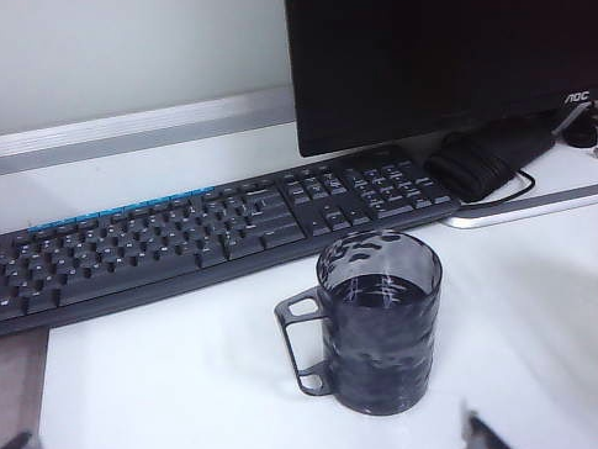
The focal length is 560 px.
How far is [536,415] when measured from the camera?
1.188 ft

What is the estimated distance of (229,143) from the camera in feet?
1.881

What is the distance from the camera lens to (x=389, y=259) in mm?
382

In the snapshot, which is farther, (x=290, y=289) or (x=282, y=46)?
(x=282, y=46)

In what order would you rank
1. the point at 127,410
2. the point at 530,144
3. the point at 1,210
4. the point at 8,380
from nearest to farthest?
the point at 127,410 < the point at 8,380 < the point at 1,210 < the point at 530,144

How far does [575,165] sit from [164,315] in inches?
17.92

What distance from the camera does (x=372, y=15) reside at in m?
0.444

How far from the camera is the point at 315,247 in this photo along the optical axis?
1.620 ft

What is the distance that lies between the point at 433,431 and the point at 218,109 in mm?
355

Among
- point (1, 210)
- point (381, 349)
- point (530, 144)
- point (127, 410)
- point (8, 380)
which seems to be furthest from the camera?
point (530, 144)

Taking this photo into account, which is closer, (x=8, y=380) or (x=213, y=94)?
(x=8, y=380)

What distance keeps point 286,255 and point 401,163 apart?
176mm

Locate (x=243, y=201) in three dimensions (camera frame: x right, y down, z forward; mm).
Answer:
(-55, -23, 553)

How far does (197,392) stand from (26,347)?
0.221 m

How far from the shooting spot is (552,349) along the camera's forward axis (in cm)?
40.4

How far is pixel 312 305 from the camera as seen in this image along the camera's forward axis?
1.486 ft

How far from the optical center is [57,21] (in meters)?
0.487

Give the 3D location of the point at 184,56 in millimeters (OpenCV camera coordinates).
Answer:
(-109, -160, 531)

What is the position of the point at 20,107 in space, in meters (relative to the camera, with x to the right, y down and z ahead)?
(-0.257, -0.108, 0.520)

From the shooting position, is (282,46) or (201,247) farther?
(282,46)

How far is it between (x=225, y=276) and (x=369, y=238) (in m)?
0.157

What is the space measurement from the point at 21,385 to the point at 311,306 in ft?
0.853

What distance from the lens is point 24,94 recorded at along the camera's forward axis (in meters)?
0.514
